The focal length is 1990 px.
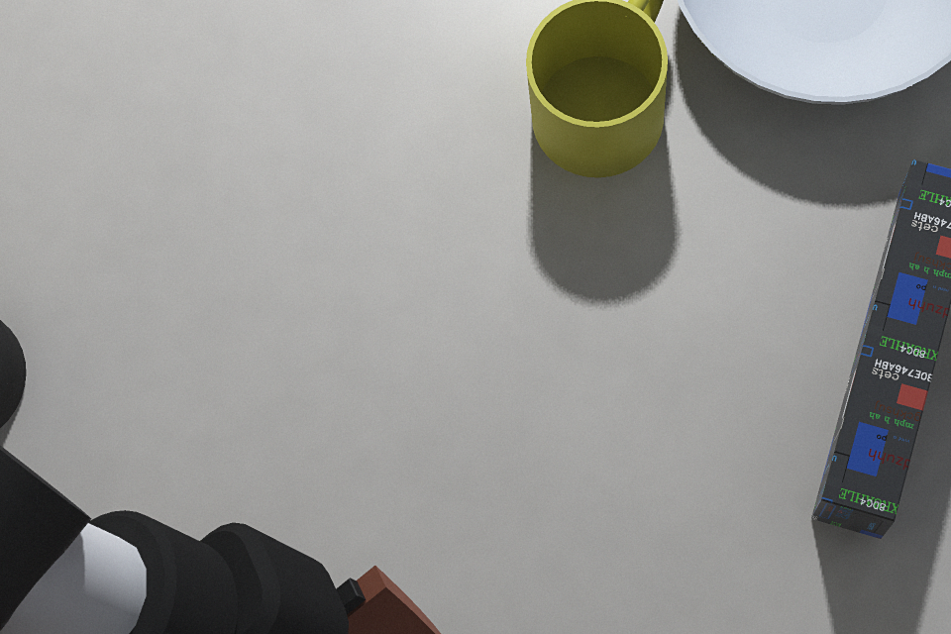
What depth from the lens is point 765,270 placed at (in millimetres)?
1089

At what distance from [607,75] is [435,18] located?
0.348 ft

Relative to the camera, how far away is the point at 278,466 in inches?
42.42

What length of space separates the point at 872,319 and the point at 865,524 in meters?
0.106

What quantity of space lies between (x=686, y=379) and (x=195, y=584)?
0.427 meters

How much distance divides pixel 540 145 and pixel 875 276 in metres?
0.199

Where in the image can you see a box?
(893, 361)

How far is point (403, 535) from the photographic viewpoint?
106.2cm

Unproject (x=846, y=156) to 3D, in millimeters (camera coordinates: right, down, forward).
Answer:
(206, -89, 1104)

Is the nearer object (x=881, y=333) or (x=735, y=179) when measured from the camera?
(x=881, y=333)

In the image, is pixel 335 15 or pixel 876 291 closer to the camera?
pixel 876 291

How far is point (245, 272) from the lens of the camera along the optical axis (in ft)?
3.638

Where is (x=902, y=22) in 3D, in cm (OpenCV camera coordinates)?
(24.1, -16.6, 111.8)

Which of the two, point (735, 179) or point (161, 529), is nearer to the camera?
point (161, 529)

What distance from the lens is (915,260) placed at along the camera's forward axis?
1.029 metres

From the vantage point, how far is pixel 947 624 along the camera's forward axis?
3.381 feet

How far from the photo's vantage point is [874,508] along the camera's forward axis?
0.995m

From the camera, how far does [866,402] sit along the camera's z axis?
3.314 feet
